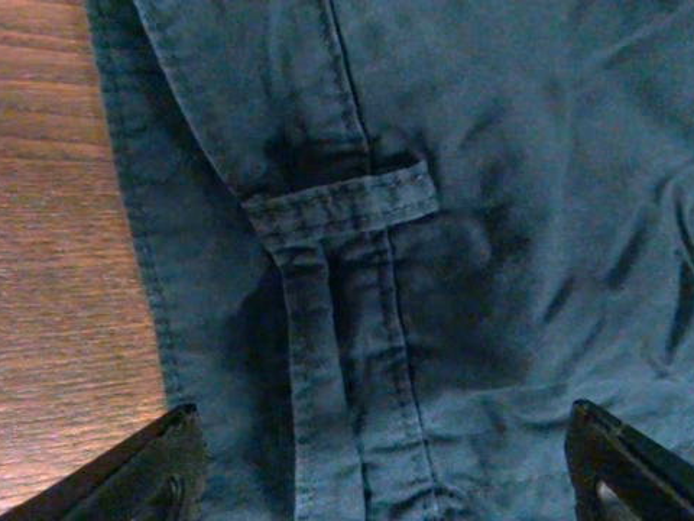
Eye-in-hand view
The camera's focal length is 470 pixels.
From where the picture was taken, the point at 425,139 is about 12.7 cm away.
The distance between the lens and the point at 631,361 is 13.0 cm.
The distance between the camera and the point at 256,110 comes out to 12.0 cm.
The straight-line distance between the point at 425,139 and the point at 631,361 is 8.8 cm.
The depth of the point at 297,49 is 12.1 cm.
